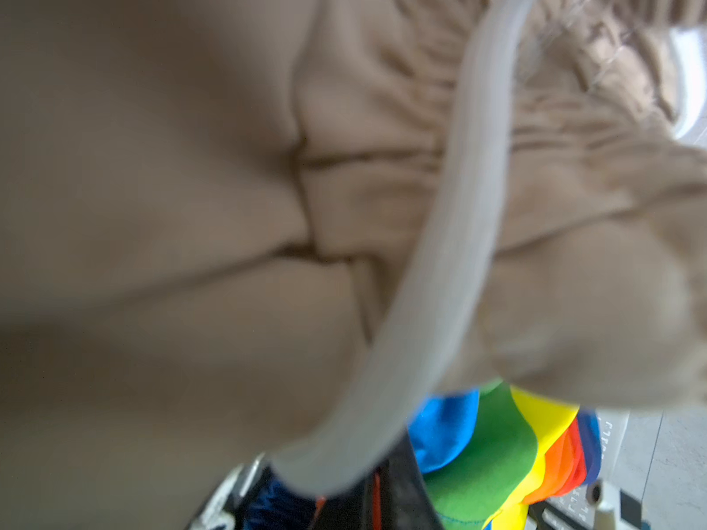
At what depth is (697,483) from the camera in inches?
21.75

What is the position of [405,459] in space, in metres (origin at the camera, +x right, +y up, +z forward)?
(0.013, -0.044, 0.072)

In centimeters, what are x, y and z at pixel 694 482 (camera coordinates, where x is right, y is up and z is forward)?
(68.8, -40.9, 55.4)

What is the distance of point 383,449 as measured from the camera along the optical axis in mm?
77

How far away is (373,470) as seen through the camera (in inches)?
3.03

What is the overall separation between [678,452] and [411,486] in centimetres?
91.3

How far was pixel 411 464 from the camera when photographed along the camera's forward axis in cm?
7.1

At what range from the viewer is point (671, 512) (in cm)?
55.6

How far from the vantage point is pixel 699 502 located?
0.54 metres

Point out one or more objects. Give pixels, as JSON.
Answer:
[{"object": "beige shorts", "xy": [184, 183]}]

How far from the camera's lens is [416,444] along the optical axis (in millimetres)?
149

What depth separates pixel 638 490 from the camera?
595 millimetres

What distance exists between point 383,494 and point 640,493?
0.89 meters
